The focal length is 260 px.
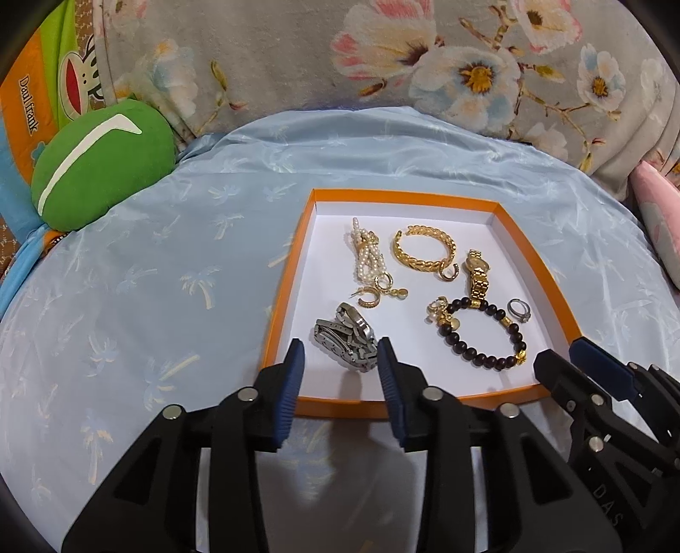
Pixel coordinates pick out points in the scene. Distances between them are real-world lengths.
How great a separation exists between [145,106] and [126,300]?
0.490 meters

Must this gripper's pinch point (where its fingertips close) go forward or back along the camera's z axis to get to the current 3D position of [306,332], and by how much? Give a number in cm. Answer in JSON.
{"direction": "forward", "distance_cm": 3.8}

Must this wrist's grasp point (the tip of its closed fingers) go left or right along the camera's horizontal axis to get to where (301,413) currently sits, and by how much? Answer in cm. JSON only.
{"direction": "left", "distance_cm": 2.0}

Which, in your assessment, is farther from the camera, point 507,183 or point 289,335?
point 507,183

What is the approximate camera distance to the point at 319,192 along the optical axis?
0.256 meters

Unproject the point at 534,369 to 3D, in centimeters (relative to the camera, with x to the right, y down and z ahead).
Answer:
(10.6, 5.0, 10.6)

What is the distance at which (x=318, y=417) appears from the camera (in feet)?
0.416

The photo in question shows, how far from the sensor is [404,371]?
9.1 centimetres

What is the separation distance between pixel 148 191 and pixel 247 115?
0.785 feet

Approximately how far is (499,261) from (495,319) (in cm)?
7.4

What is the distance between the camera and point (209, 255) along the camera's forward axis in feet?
0.755

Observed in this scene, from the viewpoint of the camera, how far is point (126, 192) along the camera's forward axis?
1.112 feet

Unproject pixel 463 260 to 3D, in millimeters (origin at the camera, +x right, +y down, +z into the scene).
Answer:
(114, -15, 221)

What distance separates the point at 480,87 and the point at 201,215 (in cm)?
50.5

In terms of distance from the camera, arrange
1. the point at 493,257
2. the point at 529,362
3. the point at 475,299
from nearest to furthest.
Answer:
the point at 529,362 < the point at 475,299 < the point at 493,257

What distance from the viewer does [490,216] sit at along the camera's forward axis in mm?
255

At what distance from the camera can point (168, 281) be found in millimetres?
203

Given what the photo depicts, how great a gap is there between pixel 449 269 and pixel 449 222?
77 millimetres

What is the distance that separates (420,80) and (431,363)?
0.458m

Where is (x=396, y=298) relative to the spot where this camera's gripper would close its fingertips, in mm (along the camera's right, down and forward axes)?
(42, -18, 59)

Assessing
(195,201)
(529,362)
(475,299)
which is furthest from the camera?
(195,201)

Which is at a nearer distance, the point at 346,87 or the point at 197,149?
the point at 346,87

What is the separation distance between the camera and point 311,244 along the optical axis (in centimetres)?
23.5

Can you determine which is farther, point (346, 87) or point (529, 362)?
point (346, 87)

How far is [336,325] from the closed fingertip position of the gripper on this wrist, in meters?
0.028

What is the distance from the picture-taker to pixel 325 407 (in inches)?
4.50

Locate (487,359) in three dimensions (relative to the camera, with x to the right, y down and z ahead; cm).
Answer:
(9.5, 5.3, 14.4)
